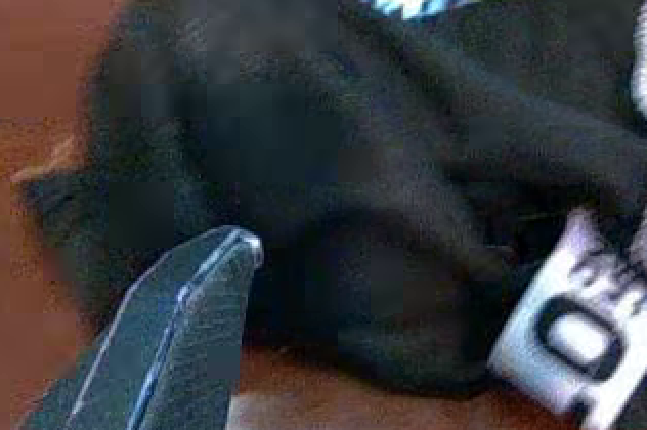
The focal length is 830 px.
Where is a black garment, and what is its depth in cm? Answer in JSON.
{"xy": [398, 170], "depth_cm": 16.4}
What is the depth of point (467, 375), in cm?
18.4
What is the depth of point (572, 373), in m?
0.173
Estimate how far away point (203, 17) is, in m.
0.171
